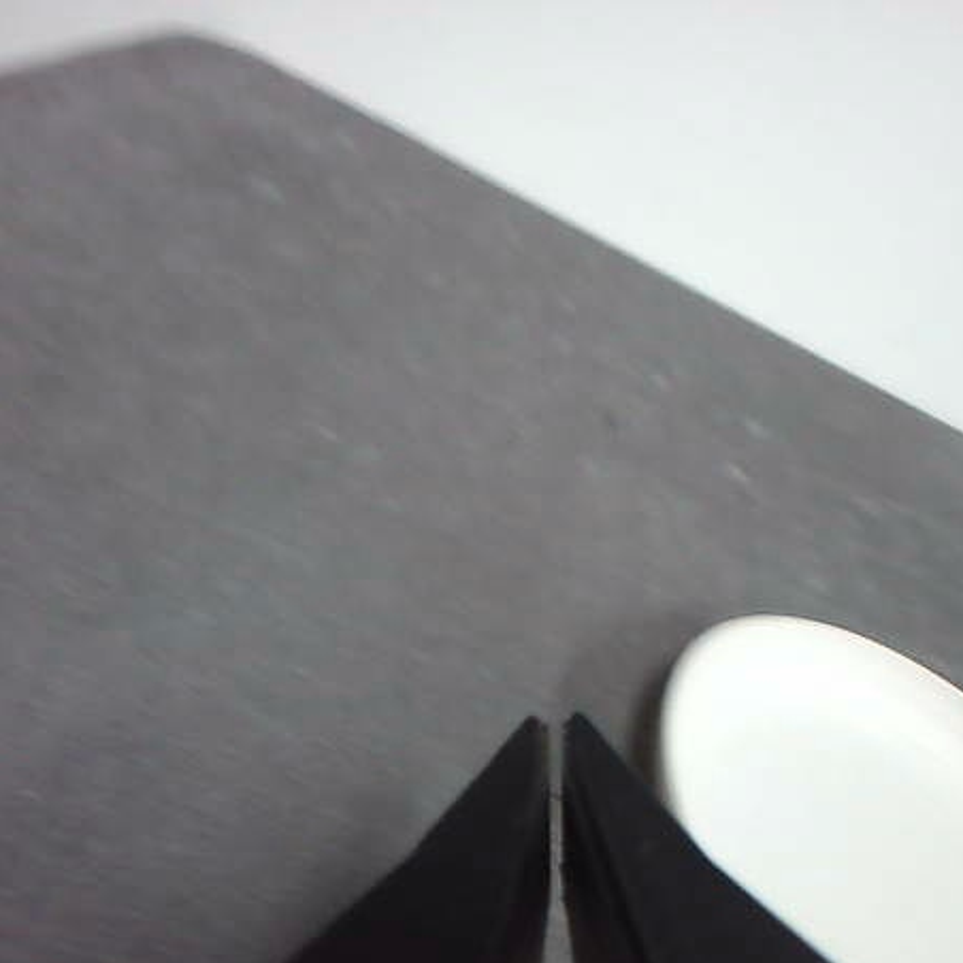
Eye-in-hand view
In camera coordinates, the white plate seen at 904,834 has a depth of 0.34 m.
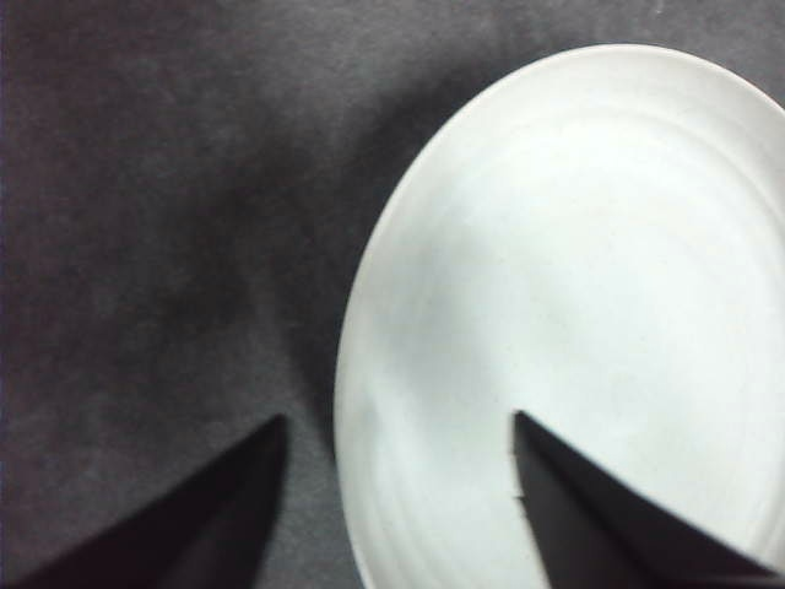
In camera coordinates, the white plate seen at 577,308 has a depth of 0.19 m.
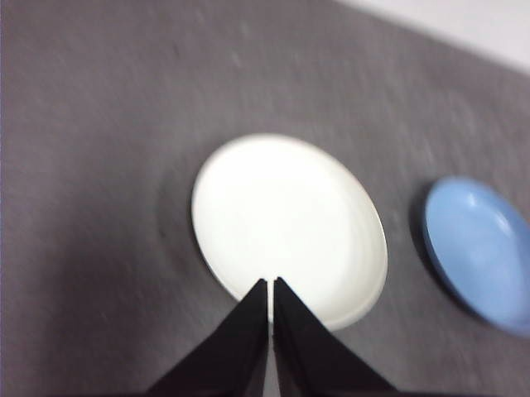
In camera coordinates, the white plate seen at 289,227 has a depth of 0.38 m.
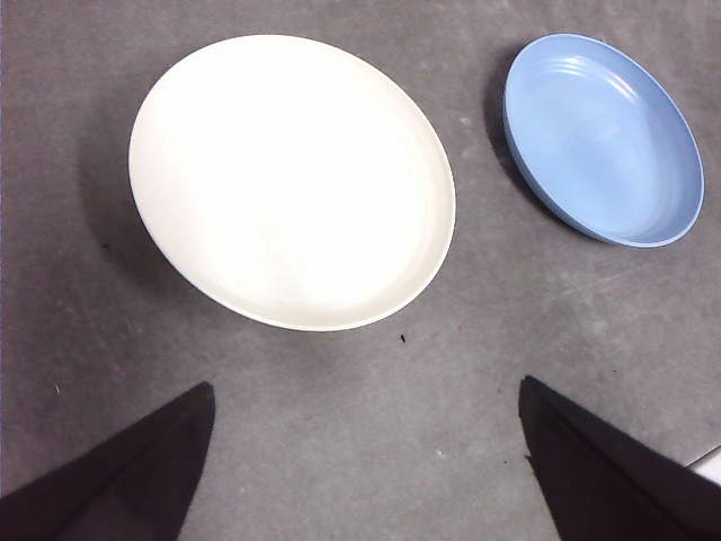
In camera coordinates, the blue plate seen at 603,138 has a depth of 0.46 m.
